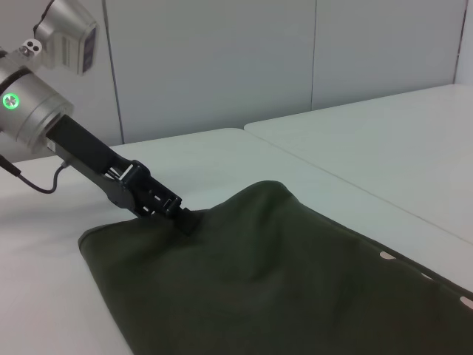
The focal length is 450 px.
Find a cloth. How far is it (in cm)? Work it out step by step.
Pixel: (268, 277)
Opposite edges: (89, 268), (424, 268)
Span in pixels = 424 - 89 = 335 px
Physical span ≈ 29.9 cm
Depth = focal length * physical span / span in pixels = 450 * 29.9 / 335 = 40.2 cm
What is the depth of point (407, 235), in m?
0.454
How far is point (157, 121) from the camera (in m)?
0.787
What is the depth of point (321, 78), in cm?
91.8
